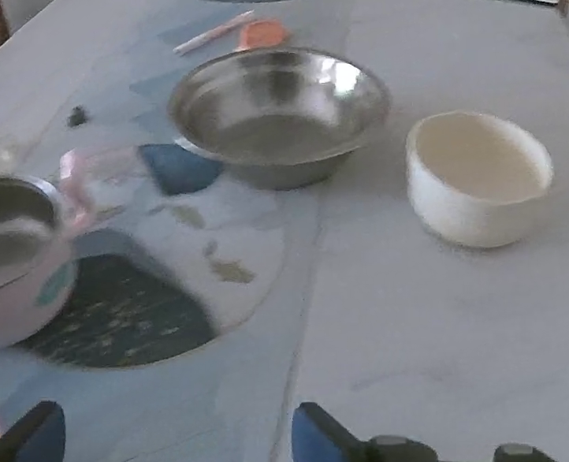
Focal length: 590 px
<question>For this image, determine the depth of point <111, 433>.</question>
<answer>333 millimeters</answer>
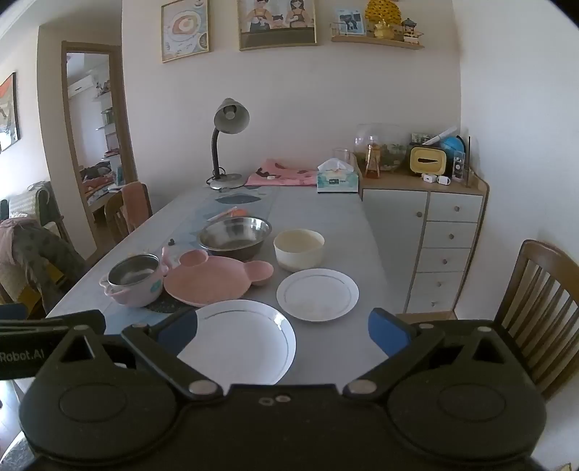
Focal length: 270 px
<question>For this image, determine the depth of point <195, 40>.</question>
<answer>1043 millimeters</answer>
